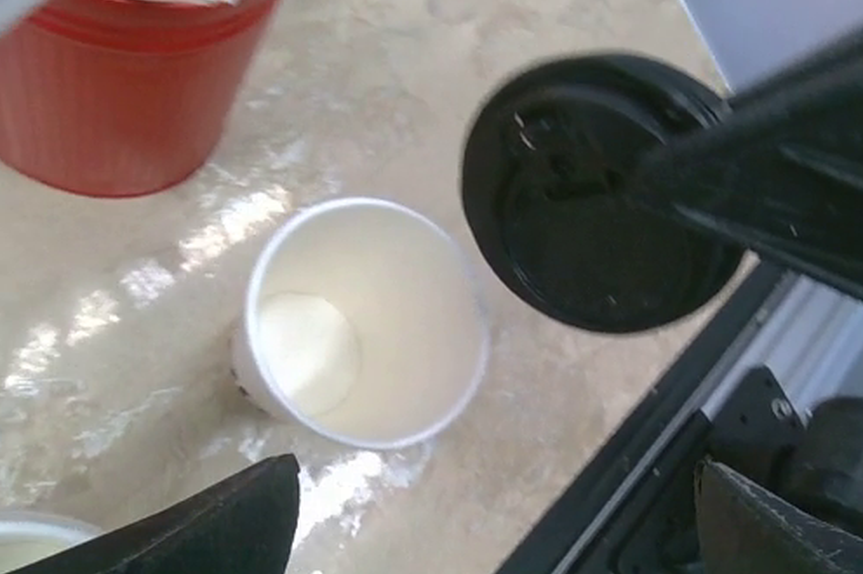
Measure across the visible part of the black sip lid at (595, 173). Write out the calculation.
Physical size ≈ 8.1 cm
Edges: (578, 55), (618, 334)
Apparent size = √((618 - 578)² + (334 - 55)²) = 282 px
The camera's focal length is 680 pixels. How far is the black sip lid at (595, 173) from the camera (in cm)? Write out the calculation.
Depth = focal length × physical size / apparent size = 680 × 8.1 / 282 = 19.5 cm
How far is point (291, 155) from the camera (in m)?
0.34
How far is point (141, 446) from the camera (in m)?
0.29
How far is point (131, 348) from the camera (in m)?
0.29
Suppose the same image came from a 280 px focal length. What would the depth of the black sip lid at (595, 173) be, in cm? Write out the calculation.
Depth = focal length × physical size / apparent size = 280 × 8.1 / 282 = 8.0 cm
